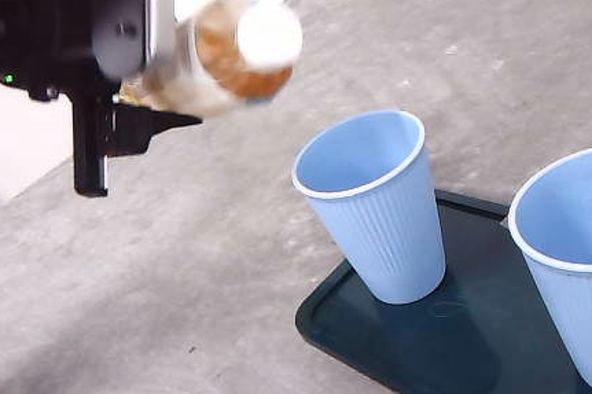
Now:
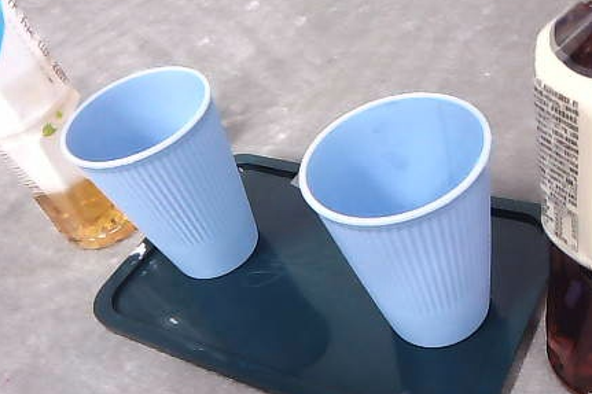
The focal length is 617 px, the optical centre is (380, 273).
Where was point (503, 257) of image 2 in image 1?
out of view
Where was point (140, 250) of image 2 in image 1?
[339, 272]
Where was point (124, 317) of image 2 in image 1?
[320, 331]
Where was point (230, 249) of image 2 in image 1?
[420, 278]
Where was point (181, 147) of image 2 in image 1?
[395, 183]
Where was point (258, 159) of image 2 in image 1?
[450, 196]
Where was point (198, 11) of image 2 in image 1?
[400, 55]
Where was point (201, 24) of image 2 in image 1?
[402, 66]
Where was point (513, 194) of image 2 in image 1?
out of view
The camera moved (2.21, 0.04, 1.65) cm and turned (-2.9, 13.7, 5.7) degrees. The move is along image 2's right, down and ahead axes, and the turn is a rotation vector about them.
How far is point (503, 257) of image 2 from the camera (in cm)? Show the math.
Match in image 1: out of view, so can't triangulate
Estimated depth: about 34.7 cm
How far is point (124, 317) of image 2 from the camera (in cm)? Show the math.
Match in image 1: (320, 331)
Lens distortion: small
With the camera's turn undone = (320, 331) rotated by (2.9, -13.7, -5.7) degrees = (170, 315)
Shift in x = 170 - 124 = 46 px
Pixels from centre = 170 - 380 = -210 px
Depth = (focal length * move right - pixels from centre * move ahead) / shift = (617 * 2.21 - (-210) * 1.65) / 46 = (1363.57 - (-346.5)) / 46 = 1710.07 / 46 = 37.2 cm
